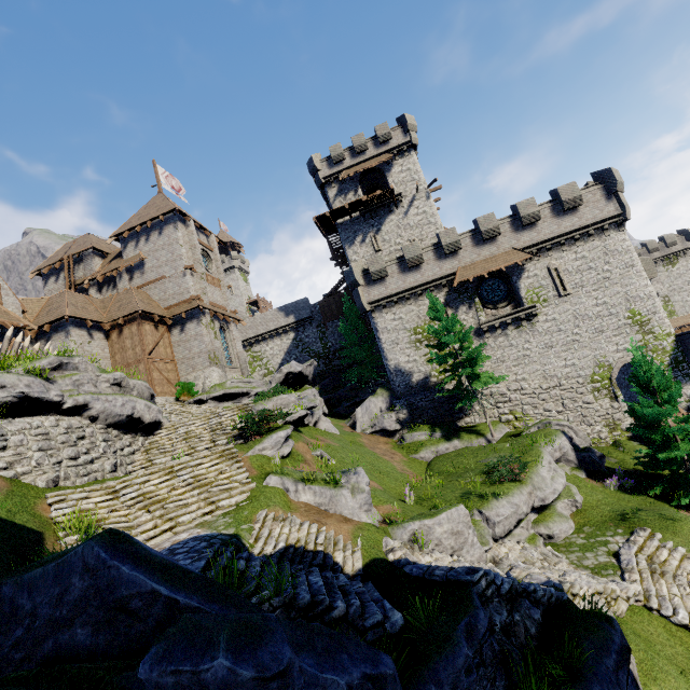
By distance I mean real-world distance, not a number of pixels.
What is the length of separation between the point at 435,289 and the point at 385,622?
2426 cm

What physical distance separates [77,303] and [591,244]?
38121 millimetres

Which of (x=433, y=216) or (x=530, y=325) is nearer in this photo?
(x=530, y=325)

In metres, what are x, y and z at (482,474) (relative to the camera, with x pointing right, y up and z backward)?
(6.59, -6.23, -16.55)

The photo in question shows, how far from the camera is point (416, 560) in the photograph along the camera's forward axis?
933 cm

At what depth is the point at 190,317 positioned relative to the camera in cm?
2839

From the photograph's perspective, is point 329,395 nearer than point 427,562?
No

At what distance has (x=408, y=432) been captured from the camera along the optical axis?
24.4m

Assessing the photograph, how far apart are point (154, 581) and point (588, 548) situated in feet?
51.6

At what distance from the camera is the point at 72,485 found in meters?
11.8

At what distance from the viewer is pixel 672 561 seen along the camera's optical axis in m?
12.2

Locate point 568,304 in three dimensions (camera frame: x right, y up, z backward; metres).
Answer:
(16.46, 2.98, -25.39)

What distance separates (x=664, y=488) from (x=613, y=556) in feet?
22.4

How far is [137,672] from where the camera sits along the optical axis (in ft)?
11.7

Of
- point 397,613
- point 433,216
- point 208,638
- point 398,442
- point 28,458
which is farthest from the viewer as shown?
point 433,216

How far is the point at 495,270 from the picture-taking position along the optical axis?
85.3 ft

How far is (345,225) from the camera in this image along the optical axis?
3572cm

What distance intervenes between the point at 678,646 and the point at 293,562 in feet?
36.3

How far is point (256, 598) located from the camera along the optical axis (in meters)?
5.98

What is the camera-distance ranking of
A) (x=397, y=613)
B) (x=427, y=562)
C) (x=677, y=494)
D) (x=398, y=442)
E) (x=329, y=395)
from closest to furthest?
1. (x=397, y=613)
2. (x=427, y=562)
3. (x=677, y=494)
4. (x=398, y=442)
5. (x=329, y=395)

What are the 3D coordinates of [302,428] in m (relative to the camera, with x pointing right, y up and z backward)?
(-2.54, -4.98, -20.55)

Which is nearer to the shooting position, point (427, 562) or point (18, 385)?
point (427, 562)

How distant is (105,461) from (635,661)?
1800 centimetres
